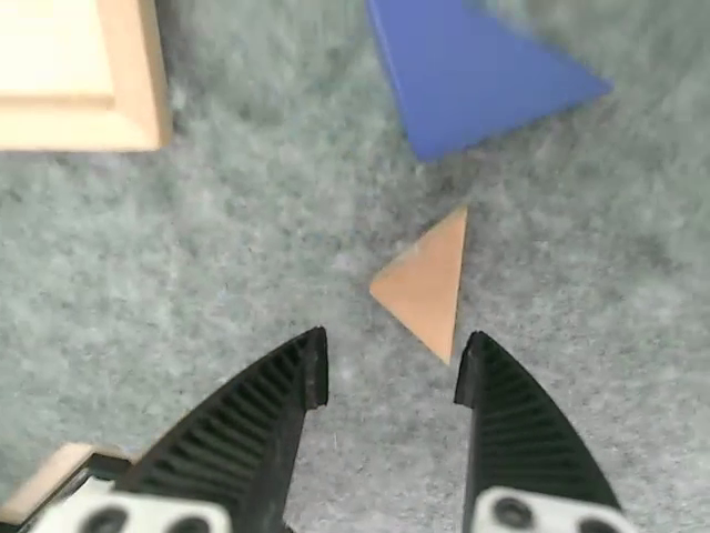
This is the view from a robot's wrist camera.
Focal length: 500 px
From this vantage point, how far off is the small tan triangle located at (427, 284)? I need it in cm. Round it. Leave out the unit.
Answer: 14
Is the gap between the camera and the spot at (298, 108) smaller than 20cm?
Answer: Yes
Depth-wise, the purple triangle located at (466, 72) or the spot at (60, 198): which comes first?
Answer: purple triangle located at (466, 72)
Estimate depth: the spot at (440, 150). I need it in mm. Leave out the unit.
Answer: 125
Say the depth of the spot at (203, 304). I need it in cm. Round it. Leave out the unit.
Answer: 15
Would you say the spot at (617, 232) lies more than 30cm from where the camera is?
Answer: No
